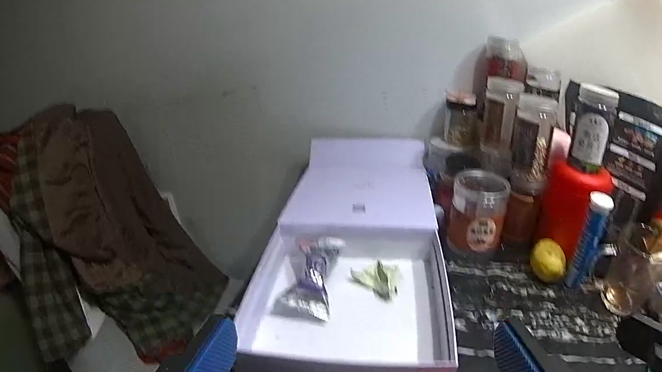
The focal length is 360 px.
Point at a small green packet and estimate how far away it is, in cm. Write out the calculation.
Location: (378, 279)
Opposite edges: (349, 274), (399, 284)
Size in the image = √((399 − 349)² + (284 − 274)²) = 51 px
Physical size ≈ 7.0 cm
Distance = focal length × physical size ÷ size in the image = 360 × 7.0 ÷ 51 = 49.4 cm
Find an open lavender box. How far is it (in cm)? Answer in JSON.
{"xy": [346, 350], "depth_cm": 37.8}
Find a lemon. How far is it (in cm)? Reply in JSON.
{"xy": [547, 260], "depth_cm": 44.5}
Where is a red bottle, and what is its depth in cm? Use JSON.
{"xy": [572, 205], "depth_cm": 43.7}
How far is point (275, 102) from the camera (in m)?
0.701
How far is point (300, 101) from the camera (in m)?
0.690
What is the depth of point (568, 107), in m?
0.529
